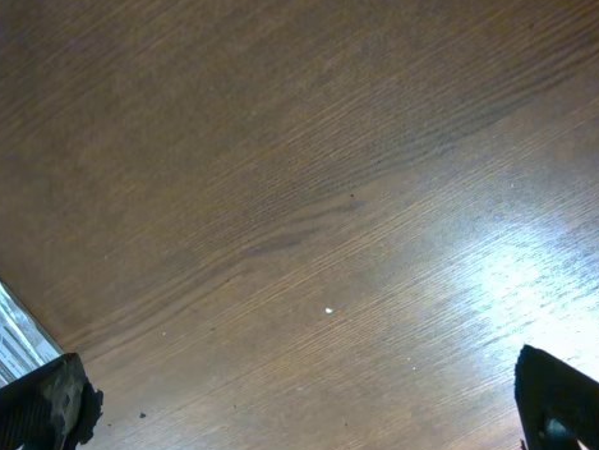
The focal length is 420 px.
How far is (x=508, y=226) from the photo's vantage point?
31.0cm

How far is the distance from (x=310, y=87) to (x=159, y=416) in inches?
11.40

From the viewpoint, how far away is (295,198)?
0.302m

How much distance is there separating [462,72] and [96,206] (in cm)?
27.7

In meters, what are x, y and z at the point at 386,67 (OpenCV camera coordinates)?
(0.059, -0.107, 0.283)

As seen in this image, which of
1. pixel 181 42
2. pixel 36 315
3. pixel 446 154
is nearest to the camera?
pixel 181 42

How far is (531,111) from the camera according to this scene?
291 mm

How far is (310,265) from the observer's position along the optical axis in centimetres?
31.4

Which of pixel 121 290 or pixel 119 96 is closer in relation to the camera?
pixel 119 96

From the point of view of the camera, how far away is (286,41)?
0.278 m

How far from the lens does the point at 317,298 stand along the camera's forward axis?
0.320 meters

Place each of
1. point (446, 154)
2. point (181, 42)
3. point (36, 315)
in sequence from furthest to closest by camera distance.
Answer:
1. point (36, 315)
2. point (446, 154)
3. point (181, 42)

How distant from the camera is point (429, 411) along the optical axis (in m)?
0.344

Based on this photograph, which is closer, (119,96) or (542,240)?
(119,96)

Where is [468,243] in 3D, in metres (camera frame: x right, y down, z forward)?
(0.125, 0.014, 0.312)

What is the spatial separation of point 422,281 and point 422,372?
0.078 meters

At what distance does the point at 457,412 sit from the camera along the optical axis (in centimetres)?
34.5

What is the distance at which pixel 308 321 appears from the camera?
0.324 metres

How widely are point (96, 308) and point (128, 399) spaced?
8.3 cm

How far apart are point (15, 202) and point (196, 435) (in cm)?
23.5

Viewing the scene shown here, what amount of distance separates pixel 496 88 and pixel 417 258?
130 millimetres

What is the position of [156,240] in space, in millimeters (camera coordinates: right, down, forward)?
(-107, 12, 307)
